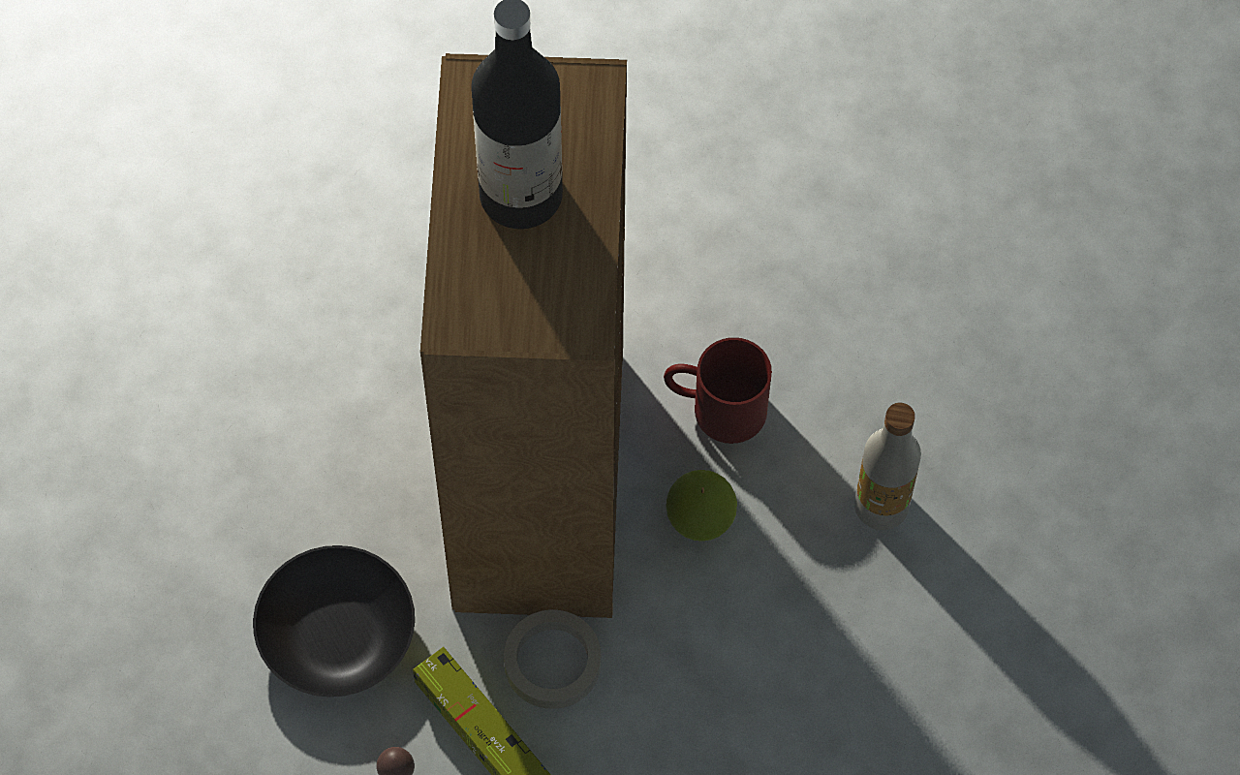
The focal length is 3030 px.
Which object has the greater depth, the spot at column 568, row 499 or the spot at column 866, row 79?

The spot at column 866, row 79.

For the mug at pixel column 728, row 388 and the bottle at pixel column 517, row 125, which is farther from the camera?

The mug.

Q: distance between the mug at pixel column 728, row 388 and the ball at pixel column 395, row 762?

About 0.57 meters.

